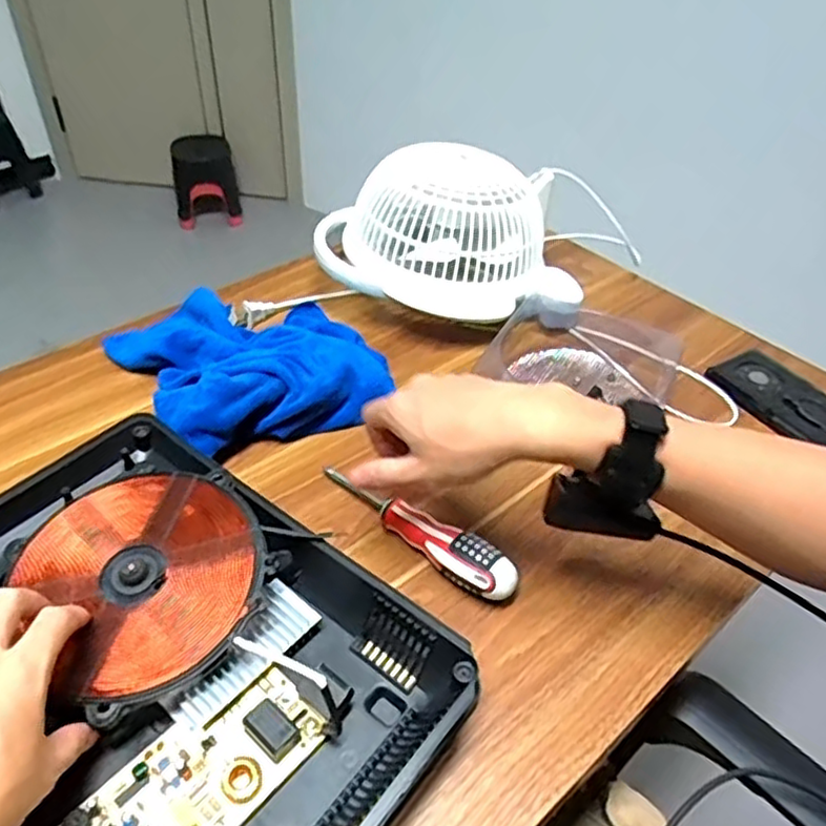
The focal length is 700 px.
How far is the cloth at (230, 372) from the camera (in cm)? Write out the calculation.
Opposite edges: (154, 409), (385, 357)
Actual span parallel to the image plane: about 22.8 cm
Span in pixels = sqrt((385 - 154)^2 + (409 - 357)^2) = 237 px
Depth = focal length * actual span / span in pixels = 700 * 22.8 / 237 = 67.3 cm
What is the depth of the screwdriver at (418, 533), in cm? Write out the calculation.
Opposite edges: (327, 467), (516, 592)
Actual span parallel to the image plane: about 17.1 cm
Span in pixels = sqrt((516 - 327)^2 + (592 - 467)^2) = 227 px
Depth = focal length * actual span / span in pixels = 700 * 17.1 / 227 = 52.7 cm
